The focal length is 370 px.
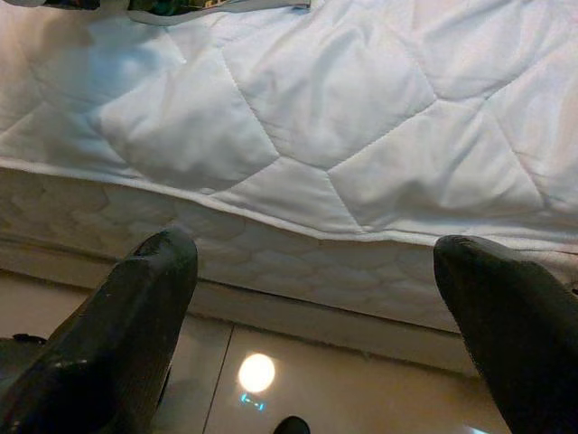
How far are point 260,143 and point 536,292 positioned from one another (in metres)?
0.22

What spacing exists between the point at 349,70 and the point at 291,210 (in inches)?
4.30

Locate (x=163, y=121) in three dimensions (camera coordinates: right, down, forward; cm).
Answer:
(-9.1, -6.6, 26.4)

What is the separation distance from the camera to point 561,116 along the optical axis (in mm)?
235

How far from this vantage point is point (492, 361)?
7.7 cm

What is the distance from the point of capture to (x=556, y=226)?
260 millimetres

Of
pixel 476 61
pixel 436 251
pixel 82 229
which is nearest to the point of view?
pixel 436 251

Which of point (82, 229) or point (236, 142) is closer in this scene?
point (236, 142)

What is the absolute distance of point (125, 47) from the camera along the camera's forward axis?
0.879ft

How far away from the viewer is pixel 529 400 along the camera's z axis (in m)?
0.07

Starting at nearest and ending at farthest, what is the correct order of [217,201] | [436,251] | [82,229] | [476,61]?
[436,251]
[476,61]
[217,201]
[82,229]

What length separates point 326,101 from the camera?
9.81 inches

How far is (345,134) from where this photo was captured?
0.25 metres

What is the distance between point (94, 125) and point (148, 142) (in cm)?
4.8

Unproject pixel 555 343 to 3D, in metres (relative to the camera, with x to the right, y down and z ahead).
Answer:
(0.044, 0.021, 0.060)

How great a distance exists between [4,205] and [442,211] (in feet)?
1.57

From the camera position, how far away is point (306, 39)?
0.826 ft

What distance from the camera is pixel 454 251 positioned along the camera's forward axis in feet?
0.30

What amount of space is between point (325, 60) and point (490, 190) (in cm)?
14.4

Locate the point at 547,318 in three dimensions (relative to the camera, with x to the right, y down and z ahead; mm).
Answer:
(44, 18, 62)

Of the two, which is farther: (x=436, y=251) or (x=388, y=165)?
(x=388, y=165)

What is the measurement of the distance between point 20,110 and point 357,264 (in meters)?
0.32
